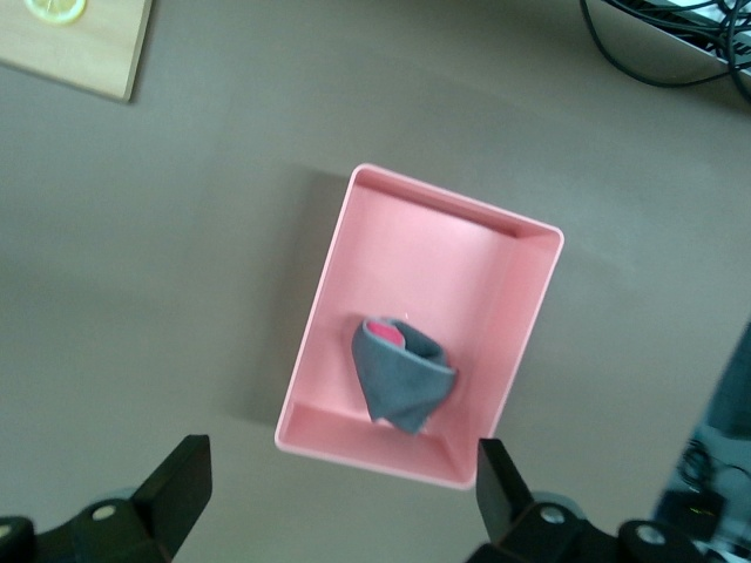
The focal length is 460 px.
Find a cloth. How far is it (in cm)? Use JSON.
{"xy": [399, 375], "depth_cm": 55.1}
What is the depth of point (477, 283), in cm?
59.4
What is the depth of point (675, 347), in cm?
64.0
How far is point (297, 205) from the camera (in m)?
0.553
